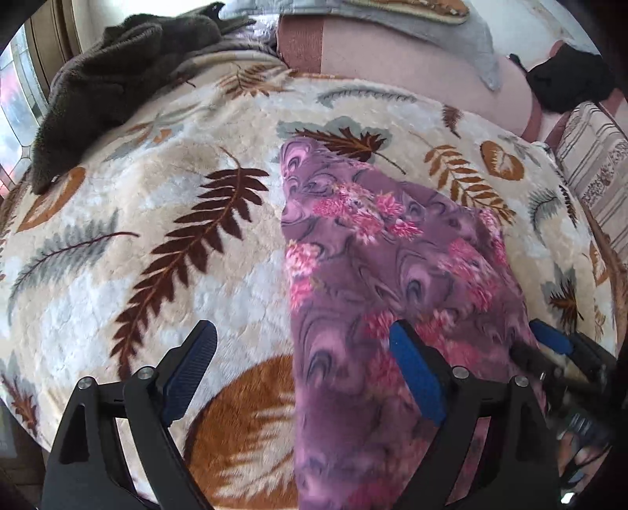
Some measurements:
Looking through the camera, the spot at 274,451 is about 0.09 meters away.
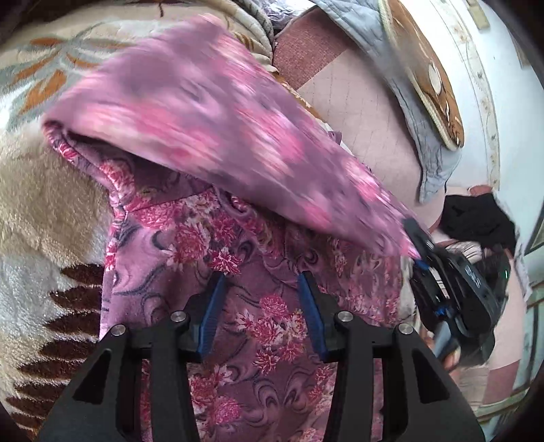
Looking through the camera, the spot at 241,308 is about 0.11 meters away.
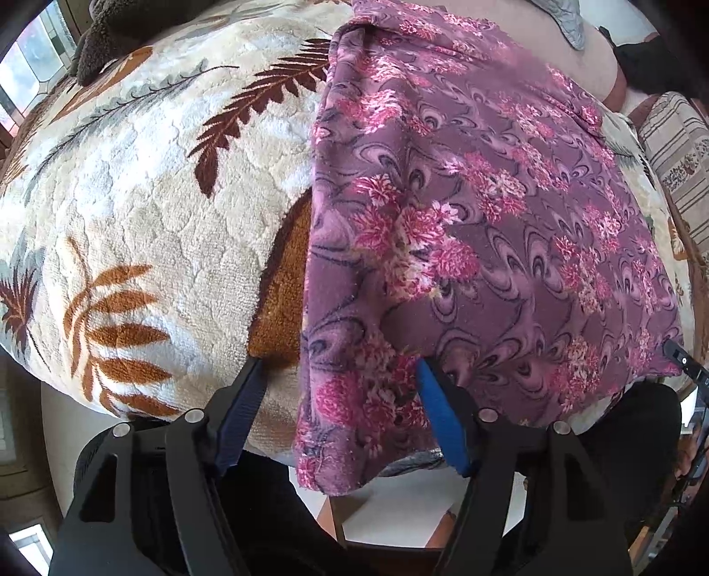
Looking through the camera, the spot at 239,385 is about 0.09 meters away.
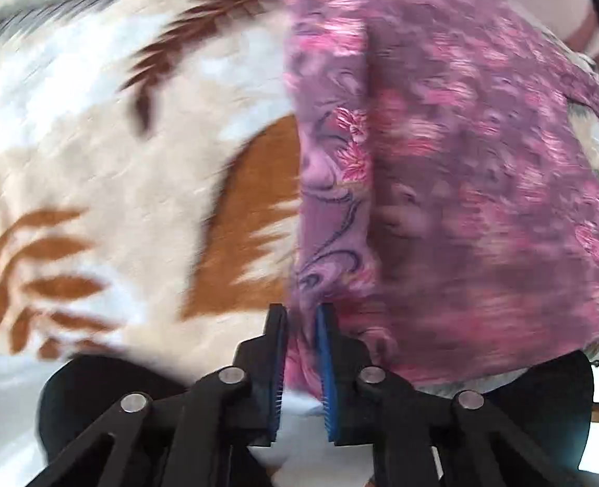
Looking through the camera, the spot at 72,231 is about 0.13 meters away.
